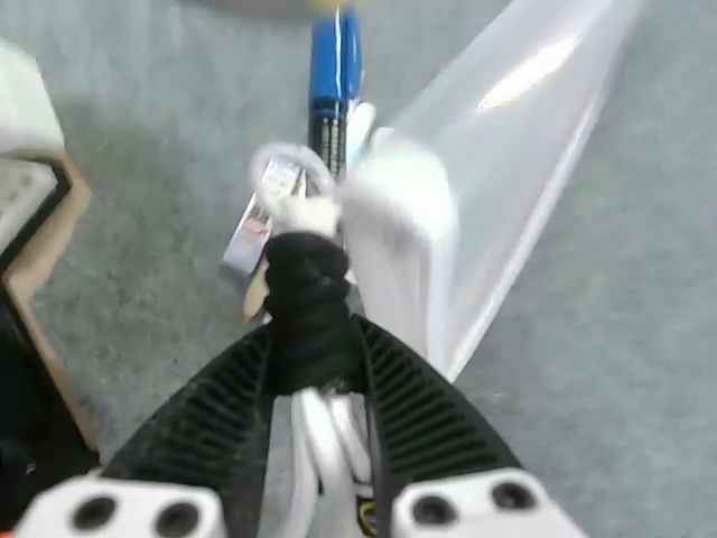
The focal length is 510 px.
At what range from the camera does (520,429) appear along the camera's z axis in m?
0.303

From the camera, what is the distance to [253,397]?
10.0 centimetres

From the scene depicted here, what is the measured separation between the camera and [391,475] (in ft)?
0.273

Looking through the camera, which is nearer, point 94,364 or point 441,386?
point 441,386

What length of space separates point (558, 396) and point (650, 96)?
18.2 centimetres

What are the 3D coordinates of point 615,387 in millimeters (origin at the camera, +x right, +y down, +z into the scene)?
(159, 75, 310)

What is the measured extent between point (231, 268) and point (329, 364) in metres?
0.153

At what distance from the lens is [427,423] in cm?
9.4

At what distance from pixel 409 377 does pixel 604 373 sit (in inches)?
9.77

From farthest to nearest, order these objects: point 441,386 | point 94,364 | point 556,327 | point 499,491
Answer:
point 556,327, point 94,364, point 441,386, point 499,491

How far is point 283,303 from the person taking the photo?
4.54 inches

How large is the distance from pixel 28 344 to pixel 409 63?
239mm

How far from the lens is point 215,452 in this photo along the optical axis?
0.282 ft

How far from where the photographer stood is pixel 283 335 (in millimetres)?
115

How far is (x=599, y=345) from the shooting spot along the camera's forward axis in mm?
305

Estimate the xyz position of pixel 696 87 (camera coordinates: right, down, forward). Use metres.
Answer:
(0.201, -0.103, 0.298)

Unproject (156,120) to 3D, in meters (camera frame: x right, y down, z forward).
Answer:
(-0.096, -0.070, 0.250)

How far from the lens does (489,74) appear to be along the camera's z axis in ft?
0.884

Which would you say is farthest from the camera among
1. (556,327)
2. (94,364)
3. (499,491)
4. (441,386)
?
(556,327)

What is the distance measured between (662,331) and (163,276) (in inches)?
11.51

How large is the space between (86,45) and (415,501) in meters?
0.255

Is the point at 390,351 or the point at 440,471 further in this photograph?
the point at 390,351

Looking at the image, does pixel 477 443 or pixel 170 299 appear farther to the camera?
pixel 170 299
